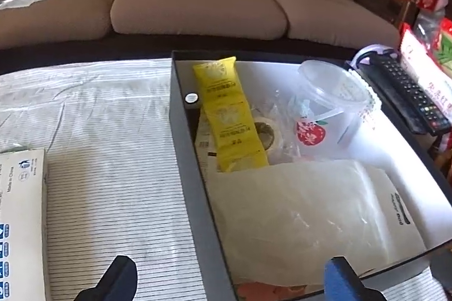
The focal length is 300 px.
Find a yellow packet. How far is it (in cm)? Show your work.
Position in the image: (232, 112)
Endpoints: (207, 121), (250, 109)
Size in the image = √((250 − 207)² + (121 − 109)²) = 45 px
Physical size ≈ 5.9 cm
Depth = focal length × physical size / size in the image = 300 × 5.9 / 45 = 39.3 cm
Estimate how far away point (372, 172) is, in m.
0.314
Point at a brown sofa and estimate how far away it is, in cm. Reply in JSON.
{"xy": [198, 1], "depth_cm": 90.7}
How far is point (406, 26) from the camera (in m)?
0.431
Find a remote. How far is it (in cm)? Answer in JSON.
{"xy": [405, 92], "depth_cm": 39.2}
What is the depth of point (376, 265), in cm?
24.7
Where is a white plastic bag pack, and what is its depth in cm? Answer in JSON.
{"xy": [304, 227], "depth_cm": 26.0}
